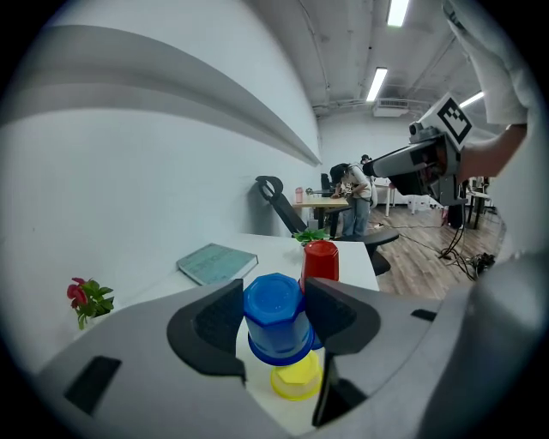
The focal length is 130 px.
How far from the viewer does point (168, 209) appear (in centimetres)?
36.9

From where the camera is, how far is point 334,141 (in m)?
3.581

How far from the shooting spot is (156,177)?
1.056ft

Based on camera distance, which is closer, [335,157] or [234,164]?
[234,164]

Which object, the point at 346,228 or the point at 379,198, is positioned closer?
the point at 346,228

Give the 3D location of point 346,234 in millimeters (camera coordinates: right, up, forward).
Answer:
(1120, -261, 1850)

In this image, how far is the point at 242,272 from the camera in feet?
1.140

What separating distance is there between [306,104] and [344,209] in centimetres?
239.4

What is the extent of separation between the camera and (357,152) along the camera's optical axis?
132.92 inches

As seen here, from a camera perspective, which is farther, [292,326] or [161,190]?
[161,190]

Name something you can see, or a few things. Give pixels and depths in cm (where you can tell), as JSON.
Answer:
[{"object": "yellow cup", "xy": [295, 378]}, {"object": "upturned blue cup", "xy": [274, 309], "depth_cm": 8.2}]

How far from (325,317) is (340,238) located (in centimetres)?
116.2

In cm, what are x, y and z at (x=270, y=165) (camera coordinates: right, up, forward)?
(-2.6, 43.9, 103.4)

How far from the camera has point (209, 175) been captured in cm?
51.9

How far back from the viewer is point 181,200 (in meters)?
0.411

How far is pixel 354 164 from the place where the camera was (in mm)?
1497

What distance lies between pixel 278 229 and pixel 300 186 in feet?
3.288

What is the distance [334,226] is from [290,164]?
2.894 feet
